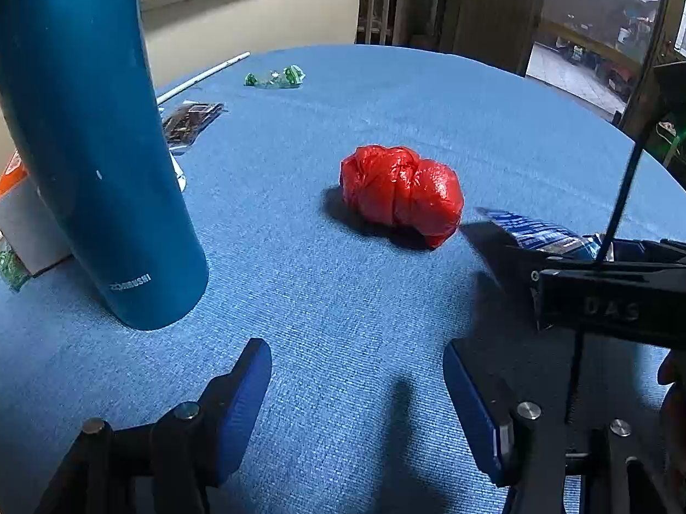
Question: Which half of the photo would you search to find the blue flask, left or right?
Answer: left

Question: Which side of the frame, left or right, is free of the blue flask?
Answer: right

